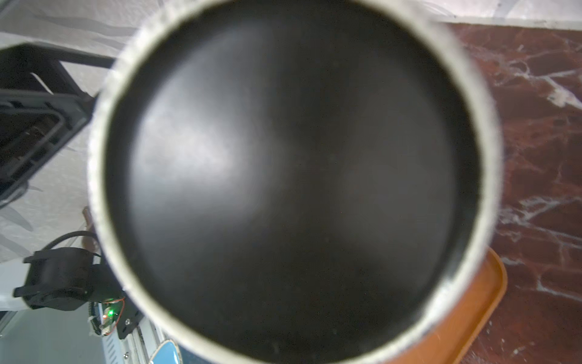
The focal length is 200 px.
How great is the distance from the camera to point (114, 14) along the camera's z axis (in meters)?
0.47

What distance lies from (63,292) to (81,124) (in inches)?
13.67

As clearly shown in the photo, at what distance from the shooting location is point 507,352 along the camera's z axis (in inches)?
7.61

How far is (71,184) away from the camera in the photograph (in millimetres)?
557

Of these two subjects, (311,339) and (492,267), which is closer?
(311,339)

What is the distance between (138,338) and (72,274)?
6.13 inches

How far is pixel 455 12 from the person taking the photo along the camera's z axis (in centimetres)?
37.1

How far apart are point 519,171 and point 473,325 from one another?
17.3cm

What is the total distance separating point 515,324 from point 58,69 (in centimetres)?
48.7

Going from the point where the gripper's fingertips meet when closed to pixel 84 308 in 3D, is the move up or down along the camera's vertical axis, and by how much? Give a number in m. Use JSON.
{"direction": "down", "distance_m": 0.218}

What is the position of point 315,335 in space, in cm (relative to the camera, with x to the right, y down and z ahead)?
(0.9, 4.3, 6.1)

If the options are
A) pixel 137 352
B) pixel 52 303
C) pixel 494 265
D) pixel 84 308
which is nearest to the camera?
pixel 494 265

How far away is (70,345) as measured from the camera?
444 millimetres

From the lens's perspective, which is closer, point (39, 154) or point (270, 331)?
point (270, 331)

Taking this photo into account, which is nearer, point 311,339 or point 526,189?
point 311,339

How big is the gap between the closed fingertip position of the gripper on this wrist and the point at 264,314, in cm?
2.6

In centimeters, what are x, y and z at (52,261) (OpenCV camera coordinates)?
(-37.0, 11.7, 32.7)

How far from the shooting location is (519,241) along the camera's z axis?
0.22 m

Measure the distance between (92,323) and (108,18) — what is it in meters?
0.64

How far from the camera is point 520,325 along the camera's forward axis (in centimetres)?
19.6

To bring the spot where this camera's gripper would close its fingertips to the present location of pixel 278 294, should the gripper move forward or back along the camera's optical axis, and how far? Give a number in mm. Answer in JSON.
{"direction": "back", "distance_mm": 26}

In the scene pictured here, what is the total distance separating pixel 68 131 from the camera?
0.437 feet

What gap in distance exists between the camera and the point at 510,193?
9.25 inches

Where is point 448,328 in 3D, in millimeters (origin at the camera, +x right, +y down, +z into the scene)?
(172, 141, 212)

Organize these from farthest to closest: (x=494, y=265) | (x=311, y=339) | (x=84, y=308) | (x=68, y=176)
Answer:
(x=68, y=176), (x=84, y=308), (x=494, y=265), (x=311, y=339)

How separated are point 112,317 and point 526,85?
777 millimetres

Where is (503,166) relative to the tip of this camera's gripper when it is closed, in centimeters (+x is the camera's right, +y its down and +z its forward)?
(26.7, -6.9, 15.3)
